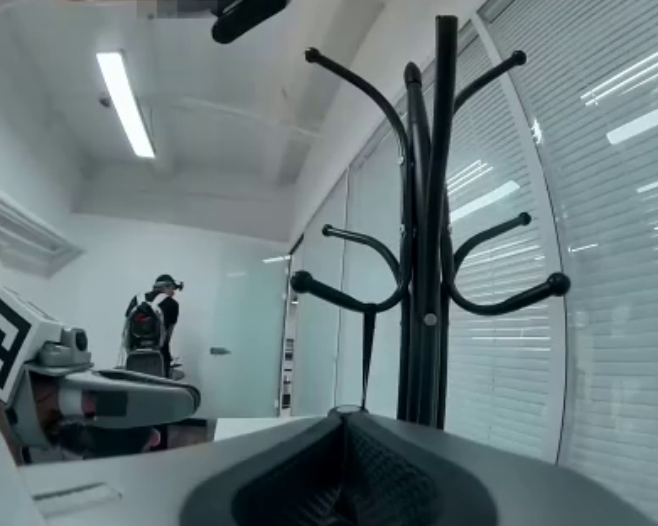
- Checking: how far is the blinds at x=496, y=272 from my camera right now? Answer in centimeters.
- Roughly 61.8 centimeters.
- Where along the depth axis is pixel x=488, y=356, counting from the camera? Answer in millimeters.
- Roughly 589 millimeters.
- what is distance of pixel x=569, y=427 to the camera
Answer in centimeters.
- Roughly 33.8 centimeters.
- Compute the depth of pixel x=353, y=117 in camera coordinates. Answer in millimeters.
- Roughly 2021 millimeters.
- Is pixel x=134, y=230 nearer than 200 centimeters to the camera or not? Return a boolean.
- False
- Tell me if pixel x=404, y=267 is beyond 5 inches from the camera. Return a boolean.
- True
